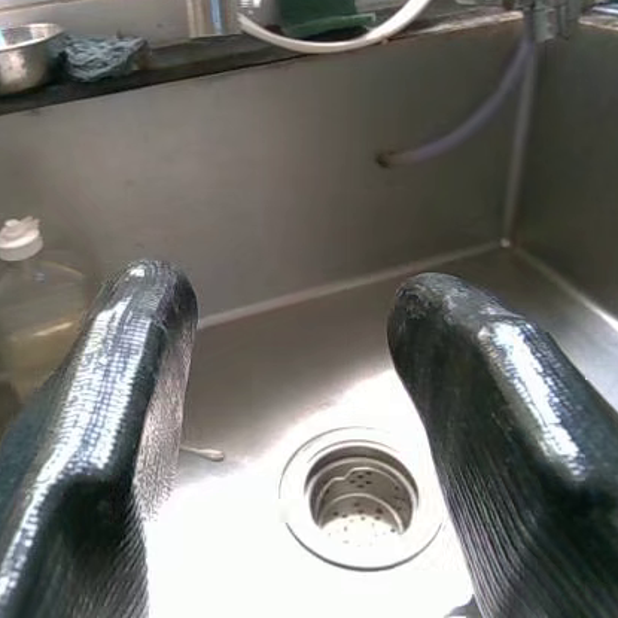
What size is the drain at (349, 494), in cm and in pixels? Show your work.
True size ≈ 10.3 cm
Opposite edges: (304, 446), (408, 558)
Apparent size = sqrt((408 - 304)^2 + (558 - 446)^2) = 153 px
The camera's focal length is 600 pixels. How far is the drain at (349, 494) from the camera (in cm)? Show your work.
Depth = focal length * true size / apparent size = 600 * 10.3 / 153 = 40.4 cm
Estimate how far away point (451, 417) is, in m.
0.08
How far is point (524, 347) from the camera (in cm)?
6.9
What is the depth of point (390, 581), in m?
0.36
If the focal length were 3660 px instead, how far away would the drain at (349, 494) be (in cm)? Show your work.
Depth = focal length * true size / apparent size = 3660 * 10.3 / 153 = 246.4 cm
